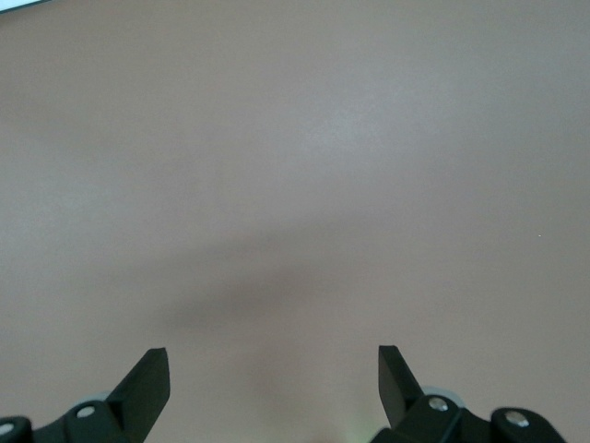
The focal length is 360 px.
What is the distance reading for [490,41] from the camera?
58.4 centimetres

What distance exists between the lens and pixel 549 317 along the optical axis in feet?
2.116

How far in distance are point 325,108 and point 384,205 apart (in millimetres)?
198

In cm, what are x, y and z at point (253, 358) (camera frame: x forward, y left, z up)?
(68.4, 8.5, -26.0)

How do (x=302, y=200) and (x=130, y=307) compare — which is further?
(x=130, y=307)

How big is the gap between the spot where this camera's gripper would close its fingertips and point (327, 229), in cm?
48.7

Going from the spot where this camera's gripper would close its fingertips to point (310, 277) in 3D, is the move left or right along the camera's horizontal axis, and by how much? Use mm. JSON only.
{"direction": "right", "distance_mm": 35}

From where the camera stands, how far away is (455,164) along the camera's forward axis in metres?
0.615

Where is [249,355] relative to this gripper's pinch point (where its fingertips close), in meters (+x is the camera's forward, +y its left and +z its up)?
(0.520, 0.081, -0.195)

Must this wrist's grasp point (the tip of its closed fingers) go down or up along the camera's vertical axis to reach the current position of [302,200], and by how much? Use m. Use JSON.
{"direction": "up", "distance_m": 0.099}

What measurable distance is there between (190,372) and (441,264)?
519 millimetres

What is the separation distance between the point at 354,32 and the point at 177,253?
496mm

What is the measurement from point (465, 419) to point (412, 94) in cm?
58.8

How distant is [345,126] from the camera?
2.027ft

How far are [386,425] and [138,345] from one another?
50.8 cm

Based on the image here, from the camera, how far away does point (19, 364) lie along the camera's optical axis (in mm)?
710

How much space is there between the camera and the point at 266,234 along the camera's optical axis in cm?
65.1

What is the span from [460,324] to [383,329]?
0.141 metres

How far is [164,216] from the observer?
655 millimetres

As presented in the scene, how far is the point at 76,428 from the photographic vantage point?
0.100 metres

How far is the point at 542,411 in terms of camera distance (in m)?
0.670

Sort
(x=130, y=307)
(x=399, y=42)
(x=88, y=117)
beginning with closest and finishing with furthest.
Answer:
1. (x=399, y=42)
2. (x=88, y=117)
3. (x=130, y=307)

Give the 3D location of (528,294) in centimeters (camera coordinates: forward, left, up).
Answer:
(64.1, -42.0, -13.0)

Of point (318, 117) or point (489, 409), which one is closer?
point (318, 117)

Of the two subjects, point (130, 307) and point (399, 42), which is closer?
point (399, 42)

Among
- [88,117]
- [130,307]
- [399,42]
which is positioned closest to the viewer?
[399,42]

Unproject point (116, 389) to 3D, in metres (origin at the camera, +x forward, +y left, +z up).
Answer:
(0.127, 0.065, -0.060)
